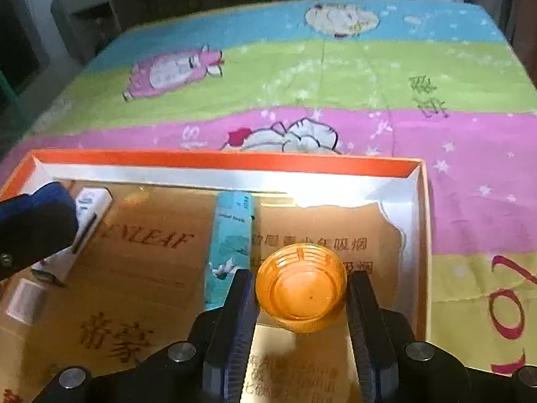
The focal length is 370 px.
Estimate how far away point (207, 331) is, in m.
0.09
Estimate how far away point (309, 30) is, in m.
0.39
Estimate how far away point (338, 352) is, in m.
0.15
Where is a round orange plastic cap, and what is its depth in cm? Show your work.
Location: (301, 290)
Edges: (301, 243), (301, 333)
Apparent size = 333 - 243 = 90 px
Real size ≈ 3.1 cm
Depth = focal length × real size / apparent size = 370 × 3.1 / 90 = 12.7 cm
